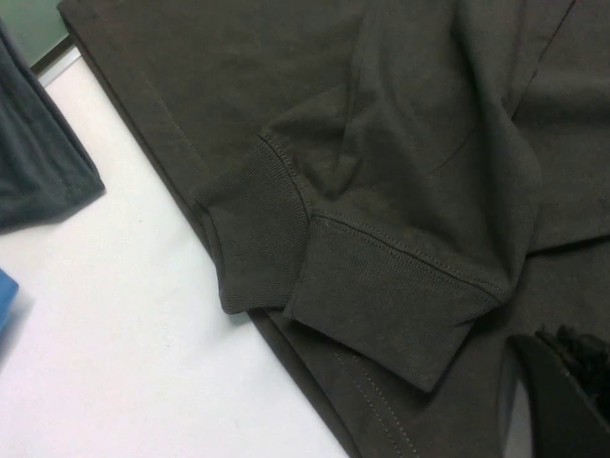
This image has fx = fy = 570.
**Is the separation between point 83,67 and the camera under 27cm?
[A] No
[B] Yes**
[A] No

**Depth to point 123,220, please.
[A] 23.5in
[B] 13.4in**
[B] 13.4in

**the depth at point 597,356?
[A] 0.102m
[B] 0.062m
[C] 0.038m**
[A] 0.102m

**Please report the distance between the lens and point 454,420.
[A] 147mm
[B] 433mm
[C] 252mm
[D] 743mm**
[C] 252mm

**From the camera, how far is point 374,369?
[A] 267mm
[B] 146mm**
[A] 267mm

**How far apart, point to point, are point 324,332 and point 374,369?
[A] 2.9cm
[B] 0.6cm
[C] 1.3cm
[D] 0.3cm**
[A] 2.9cm

